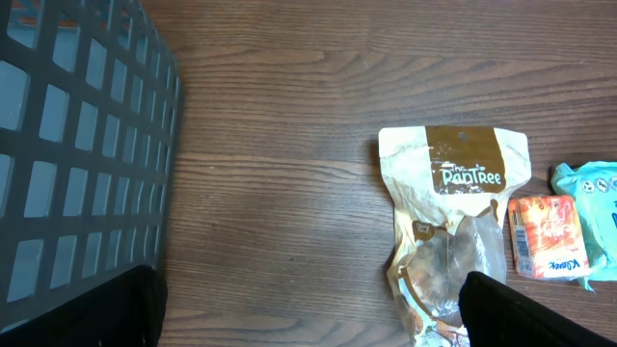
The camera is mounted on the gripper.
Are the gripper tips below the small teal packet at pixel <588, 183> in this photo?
Yes.
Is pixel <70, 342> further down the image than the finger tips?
Yes.
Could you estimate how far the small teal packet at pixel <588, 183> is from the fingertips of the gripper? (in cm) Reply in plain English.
The small teal packet at pixel <588, 183> is located 33.6 cm from the end effector's fingertips.
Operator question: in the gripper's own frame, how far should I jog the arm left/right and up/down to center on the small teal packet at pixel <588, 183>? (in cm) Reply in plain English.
The in-plane displacement from the gripper axis to the small teal packet at pixel <588, 183> amounts to 26.7 cm right and 6.6 cm down.
